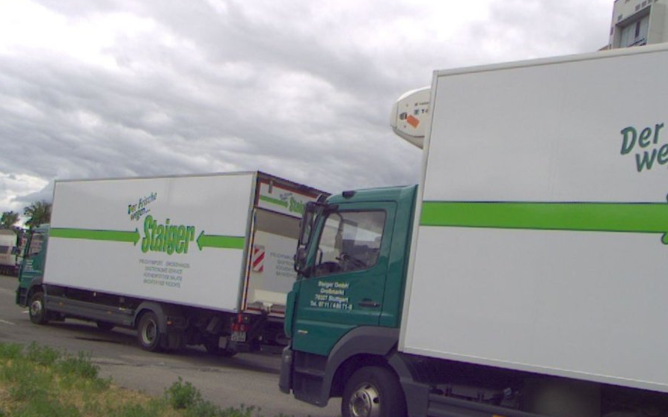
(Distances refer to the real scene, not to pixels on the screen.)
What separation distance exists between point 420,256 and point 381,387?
1.30 meters

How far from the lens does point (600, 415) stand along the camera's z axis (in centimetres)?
642

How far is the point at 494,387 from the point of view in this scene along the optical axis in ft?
23.2

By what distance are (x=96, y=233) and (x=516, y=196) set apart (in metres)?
13.3

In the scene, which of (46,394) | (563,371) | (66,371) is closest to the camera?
(563,371)

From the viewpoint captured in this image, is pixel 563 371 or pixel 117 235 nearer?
pixel 563 371

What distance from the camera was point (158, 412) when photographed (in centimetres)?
621

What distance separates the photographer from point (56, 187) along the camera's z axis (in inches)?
752

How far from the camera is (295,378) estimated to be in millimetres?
7924

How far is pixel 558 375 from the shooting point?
19.3 feet

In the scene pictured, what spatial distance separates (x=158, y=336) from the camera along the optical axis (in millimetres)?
15609

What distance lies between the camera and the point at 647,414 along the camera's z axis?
19.3 feet

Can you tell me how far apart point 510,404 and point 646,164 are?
2199 millimetres

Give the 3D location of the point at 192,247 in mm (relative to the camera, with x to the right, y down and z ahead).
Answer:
(-2874, 786, 15052)

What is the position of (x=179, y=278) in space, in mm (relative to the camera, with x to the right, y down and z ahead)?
(-3180, 1391, 15190)

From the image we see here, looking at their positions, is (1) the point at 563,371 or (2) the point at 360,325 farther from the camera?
(2) the point at 360,325

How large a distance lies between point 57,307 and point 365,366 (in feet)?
43.0

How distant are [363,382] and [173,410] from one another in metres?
1.92

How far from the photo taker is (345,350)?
294 inches

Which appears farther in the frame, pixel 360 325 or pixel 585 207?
pixel 360 325

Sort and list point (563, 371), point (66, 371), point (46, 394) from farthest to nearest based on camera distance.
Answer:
point (66, 371) → point (46, 394) → point (563, 371)

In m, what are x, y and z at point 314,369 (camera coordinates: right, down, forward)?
(-0.21, 1.70, 7.96)

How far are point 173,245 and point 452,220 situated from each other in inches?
386
